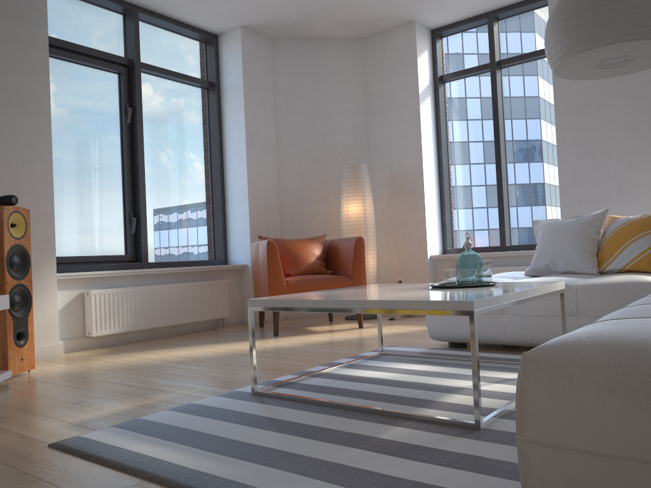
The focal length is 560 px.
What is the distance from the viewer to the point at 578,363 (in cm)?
107

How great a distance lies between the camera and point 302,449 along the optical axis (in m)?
1.78

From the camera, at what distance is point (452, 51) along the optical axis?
6.00m

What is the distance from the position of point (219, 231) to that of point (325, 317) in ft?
4.67

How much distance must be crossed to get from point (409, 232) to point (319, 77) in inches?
75.9

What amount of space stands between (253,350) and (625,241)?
2415 mm

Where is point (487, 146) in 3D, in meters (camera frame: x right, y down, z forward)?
(1.66, -1.00, 5.77)

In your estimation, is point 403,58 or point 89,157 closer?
point 89,157

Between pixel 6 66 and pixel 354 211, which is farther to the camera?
pixel 354 211

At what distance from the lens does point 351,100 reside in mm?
6108

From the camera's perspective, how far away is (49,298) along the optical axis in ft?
13.2

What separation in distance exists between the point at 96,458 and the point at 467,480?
1.15 meters

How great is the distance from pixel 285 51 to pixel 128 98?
1818mm

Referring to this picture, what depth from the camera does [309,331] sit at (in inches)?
190

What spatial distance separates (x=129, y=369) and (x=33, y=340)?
0.62 m

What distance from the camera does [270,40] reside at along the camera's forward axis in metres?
6.01

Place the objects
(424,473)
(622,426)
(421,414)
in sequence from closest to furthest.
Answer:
(622,426), (424,473), (421,414)

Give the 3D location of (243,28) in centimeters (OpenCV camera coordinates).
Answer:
(-83, -218, 570)

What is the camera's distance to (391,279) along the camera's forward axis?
5.94 metres

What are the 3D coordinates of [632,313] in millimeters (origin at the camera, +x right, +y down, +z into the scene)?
(822, 187, 1512)

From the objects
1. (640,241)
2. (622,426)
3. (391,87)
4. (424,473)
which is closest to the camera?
(622,426)

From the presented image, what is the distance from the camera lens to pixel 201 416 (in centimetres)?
223

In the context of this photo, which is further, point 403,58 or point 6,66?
point 403,58
